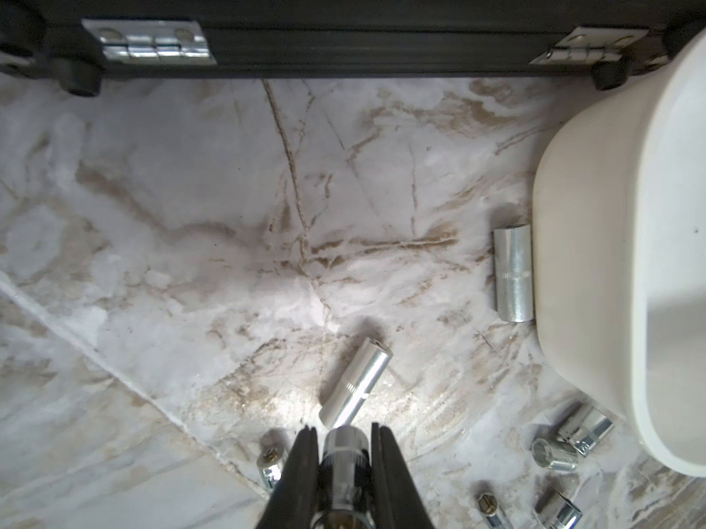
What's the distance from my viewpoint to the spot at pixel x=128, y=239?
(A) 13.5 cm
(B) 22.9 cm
A
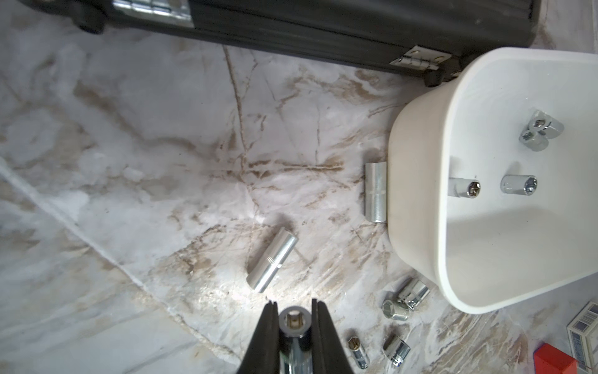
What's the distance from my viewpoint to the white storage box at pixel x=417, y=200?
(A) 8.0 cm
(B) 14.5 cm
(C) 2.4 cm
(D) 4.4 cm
B
